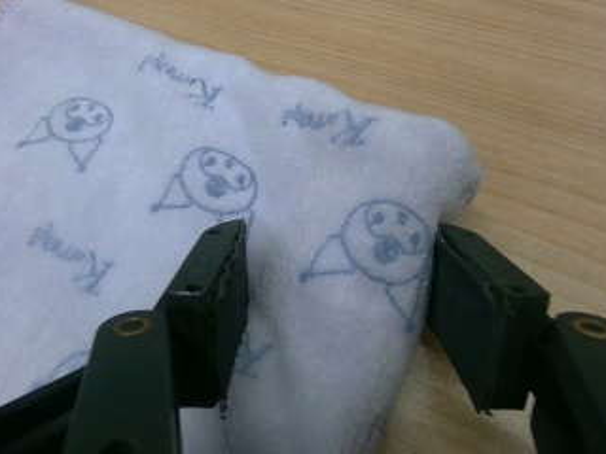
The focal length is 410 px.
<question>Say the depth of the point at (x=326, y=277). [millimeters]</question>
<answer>80 mm</answer>
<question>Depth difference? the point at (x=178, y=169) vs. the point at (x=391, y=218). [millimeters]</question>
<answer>26 mm</answer>
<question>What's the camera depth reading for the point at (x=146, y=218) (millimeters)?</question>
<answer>105 mm</answer>
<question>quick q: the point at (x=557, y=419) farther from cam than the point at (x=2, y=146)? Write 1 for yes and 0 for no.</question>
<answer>0</answer>
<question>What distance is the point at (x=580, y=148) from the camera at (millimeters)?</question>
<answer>126 mm</answer>
